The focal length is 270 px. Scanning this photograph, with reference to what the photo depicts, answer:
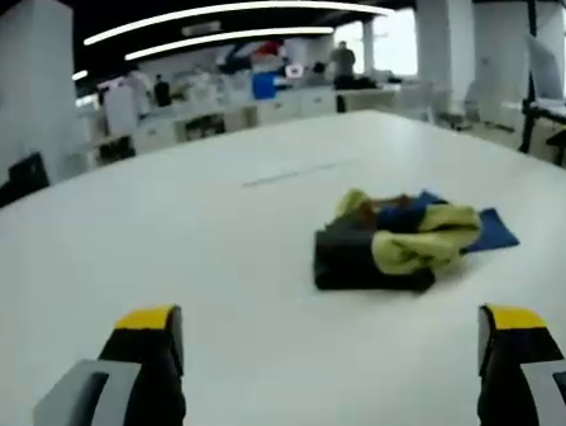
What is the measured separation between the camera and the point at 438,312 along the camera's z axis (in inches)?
8.37

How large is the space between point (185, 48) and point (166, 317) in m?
6.817

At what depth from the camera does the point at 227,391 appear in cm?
18.3

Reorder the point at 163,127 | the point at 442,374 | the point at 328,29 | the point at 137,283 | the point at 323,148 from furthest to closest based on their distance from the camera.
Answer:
the point at 328,29, the point at 163,127, the point at 323,148, the point at 137,283, the point at 442,374

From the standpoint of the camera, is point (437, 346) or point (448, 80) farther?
point (448, 80)

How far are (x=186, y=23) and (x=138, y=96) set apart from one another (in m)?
2.518

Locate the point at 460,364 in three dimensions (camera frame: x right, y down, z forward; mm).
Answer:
(137, 129, 159)

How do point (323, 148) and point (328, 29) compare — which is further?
point (328, 29)

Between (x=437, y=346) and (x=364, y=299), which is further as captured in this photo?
(x=364, y=299)

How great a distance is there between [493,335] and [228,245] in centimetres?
33.9

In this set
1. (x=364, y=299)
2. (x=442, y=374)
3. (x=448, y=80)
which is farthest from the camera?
(x=448, y=80)

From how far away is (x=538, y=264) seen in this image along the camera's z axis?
8.40 inches

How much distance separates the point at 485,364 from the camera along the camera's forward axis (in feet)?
0.203

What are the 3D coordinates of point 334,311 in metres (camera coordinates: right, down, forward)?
(0.048, 0.096, 0.246)

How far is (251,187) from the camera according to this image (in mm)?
544

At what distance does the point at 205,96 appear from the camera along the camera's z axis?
216.6 cm

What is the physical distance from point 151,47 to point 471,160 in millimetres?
6646

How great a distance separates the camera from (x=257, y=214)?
0.437m

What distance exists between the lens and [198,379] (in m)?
0.194

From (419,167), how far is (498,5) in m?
4.932

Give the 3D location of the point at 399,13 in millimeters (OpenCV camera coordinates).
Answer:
(2176, -4016, 3926)

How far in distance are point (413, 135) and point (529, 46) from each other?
562 mm

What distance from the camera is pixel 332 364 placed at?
0.195 m
